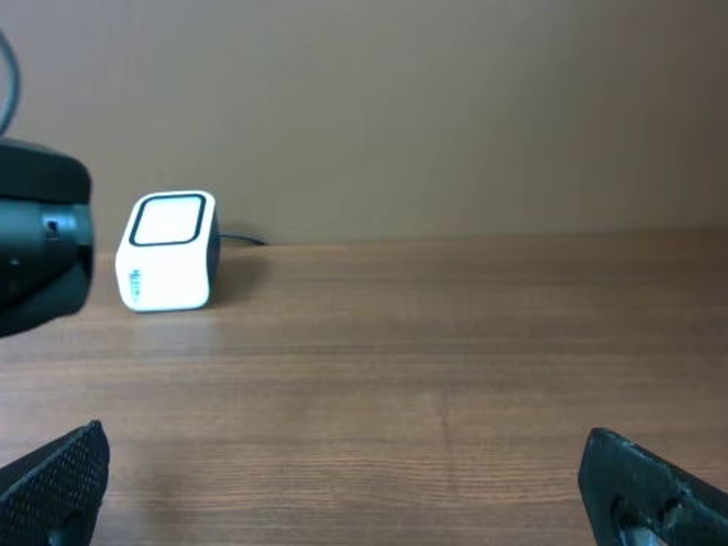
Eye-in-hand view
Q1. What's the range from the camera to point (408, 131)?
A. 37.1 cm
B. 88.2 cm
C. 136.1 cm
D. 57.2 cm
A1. D

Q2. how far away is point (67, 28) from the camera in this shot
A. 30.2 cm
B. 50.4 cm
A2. B

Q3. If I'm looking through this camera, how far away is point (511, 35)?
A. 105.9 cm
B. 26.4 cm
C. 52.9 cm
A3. C

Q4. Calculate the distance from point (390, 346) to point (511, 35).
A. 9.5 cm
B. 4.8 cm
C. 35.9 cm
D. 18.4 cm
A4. C

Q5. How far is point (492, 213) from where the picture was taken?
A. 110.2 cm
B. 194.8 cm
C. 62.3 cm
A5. C

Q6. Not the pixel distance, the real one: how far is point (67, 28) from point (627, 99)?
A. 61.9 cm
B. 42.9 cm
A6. A

